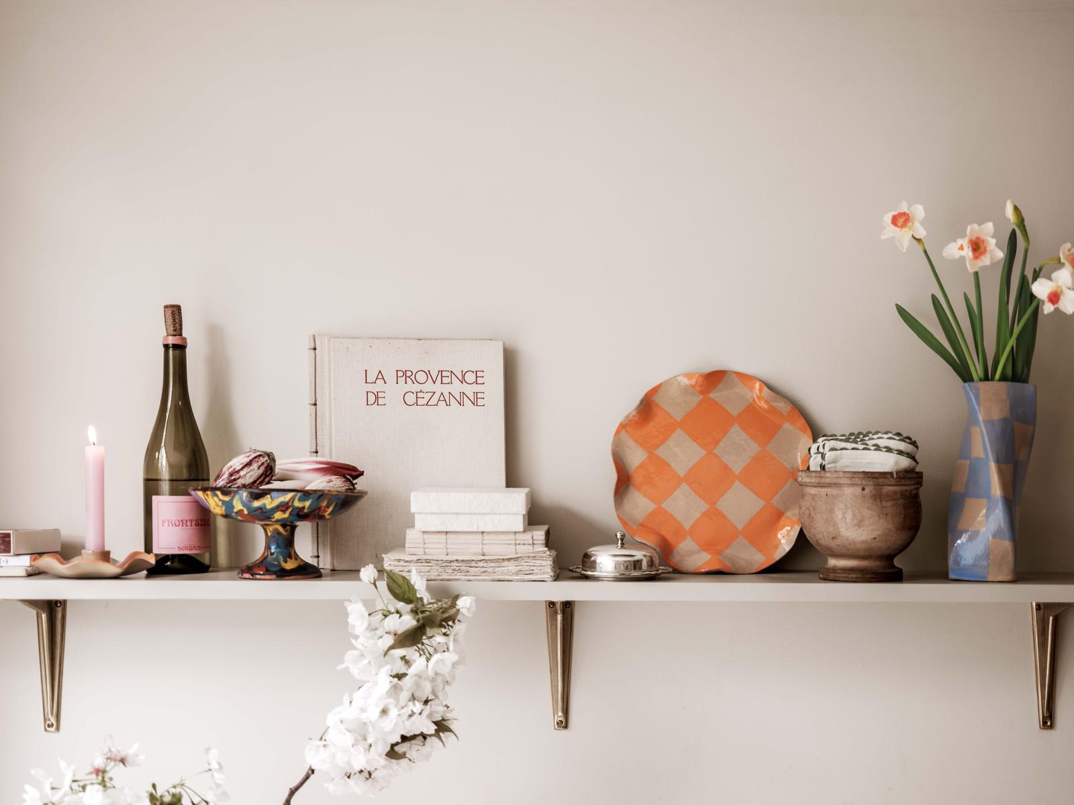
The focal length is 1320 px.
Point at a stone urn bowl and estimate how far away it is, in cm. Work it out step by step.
Pixel: (860, 520)
Edge pixels: (801, 502), (913, 538)
Size in the image = sqrt((913 - 801)^2 + (538 - 502)^2) = 118 px
Physical size ≈ 13.6 cm
Depth = focal length * physical size / size in the image = 1320 * 13.6 / 118 = 152.1 cm
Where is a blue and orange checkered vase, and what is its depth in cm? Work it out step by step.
Pixel: (991, 481)
Edge pixels: (975, 579), (1005, 384)
Size in the image = sqrt((1005 - 975)^2 + (579 - 384)^2) = 197 px
Physical size ≈ 23.3 cm
Depth = focal length * physical size / size in the image = 1320 * 23.3 / 197 = 156.1 cm
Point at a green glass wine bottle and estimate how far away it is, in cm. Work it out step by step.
Pixel: (176, 468)
Edge pixels: (172, 305), (176, 573)
Size in the image = sqrt((176 - 172)^2 + (573 - 305)^2) = 268 px
Physical size ≈ 33.3 cm
Depth = focal length * physical size / size in the image = 1320 * 33.3 / 268 = 164.0 cm
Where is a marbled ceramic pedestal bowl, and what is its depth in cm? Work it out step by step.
Pixel: (276, 523)
Edge pixels: (190, 493), (349, 508)
Size in the image = sqrt((349 - 190)^2 + (508 - 493)^2) = 160 px
Physical size ≈ 18.5 cm
Depth = focal length * physical size / size in the image = 1320 * 18.5 / 160 = 152.6 cm
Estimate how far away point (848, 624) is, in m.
1.686
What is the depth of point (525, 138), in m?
1.713
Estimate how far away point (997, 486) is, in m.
1.544
